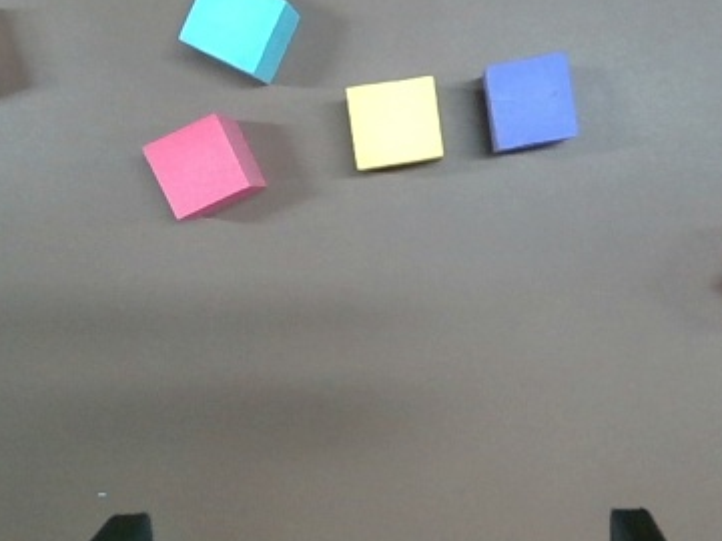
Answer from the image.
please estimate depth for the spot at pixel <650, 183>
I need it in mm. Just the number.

592

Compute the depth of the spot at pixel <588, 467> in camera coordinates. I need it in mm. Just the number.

625

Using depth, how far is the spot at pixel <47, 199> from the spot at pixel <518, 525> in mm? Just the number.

467

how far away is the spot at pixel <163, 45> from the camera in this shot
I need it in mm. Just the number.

626

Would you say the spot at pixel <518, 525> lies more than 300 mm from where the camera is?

Yes

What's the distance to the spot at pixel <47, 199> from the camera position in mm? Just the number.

650

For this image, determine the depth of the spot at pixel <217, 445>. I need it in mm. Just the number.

657

